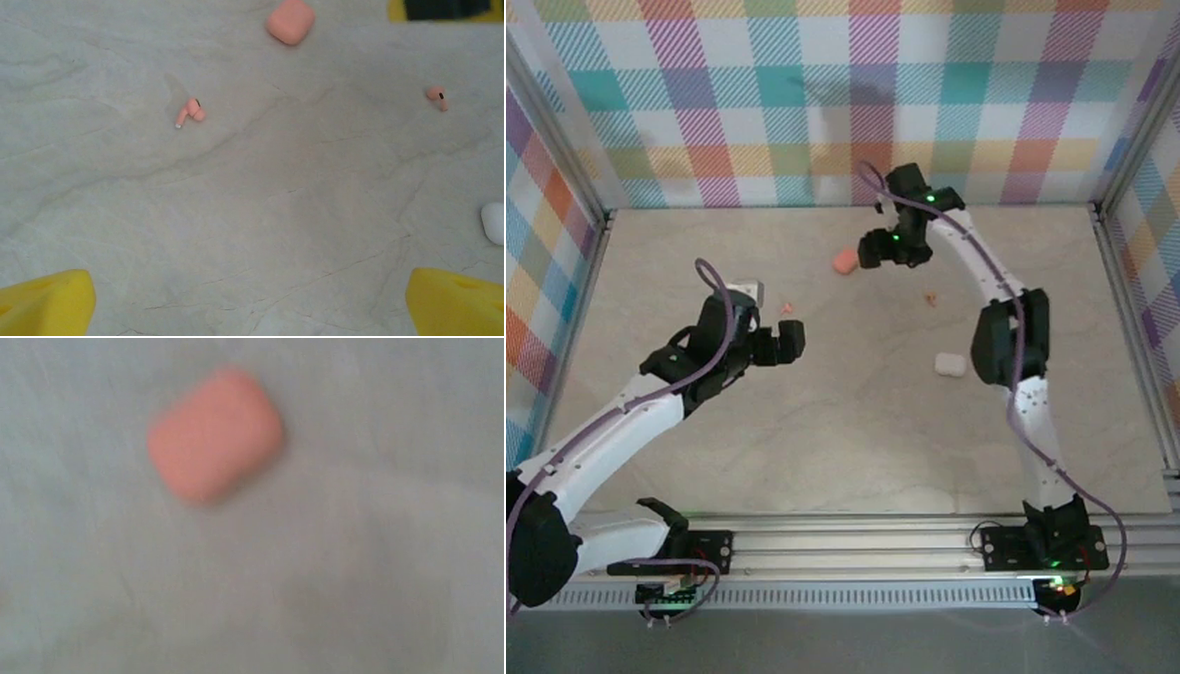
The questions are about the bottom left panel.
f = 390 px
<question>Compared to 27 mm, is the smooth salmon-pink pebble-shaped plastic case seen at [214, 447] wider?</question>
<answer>Yes.</answer>
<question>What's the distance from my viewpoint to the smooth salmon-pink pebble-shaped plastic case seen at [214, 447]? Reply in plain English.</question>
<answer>Seen from the camera, the smooth salmon-pink pebble-shaped plastic case seen at [214, 447] lies at a depth of 170 mm.</answer>
